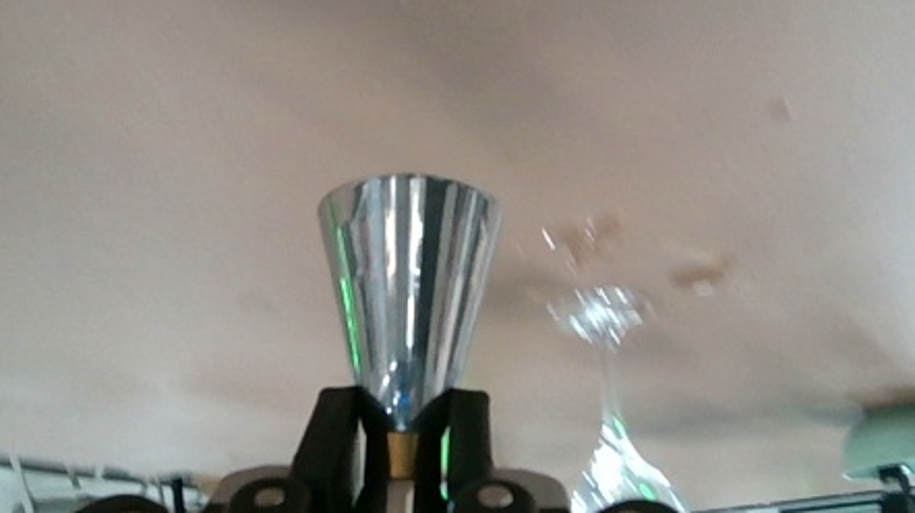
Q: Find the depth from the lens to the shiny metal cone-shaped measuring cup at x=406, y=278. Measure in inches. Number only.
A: 6.1
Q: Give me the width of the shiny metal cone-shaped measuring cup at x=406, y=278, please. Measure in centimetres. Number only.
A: 3.0
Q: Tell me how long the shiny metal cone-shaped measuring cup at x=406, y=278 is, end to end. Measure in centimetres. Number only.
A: 4.2
